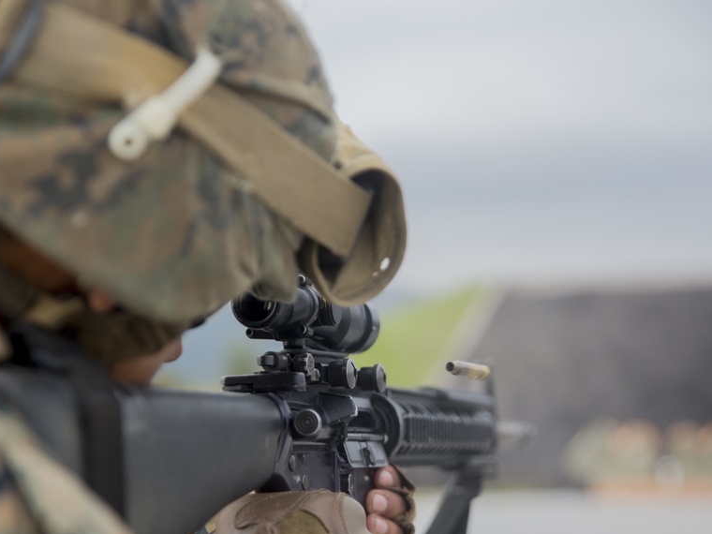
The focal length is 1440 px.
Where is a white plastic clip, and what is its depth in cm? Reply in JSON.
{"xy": [163, 109], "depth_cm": 59.4}
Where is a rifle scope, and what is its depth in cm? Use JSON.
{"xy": [308, 321], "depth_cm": 84.6}
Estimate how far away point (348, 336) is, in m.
0.884
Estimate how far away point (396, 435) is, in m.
0.936
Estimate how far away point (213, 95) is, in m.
0.610
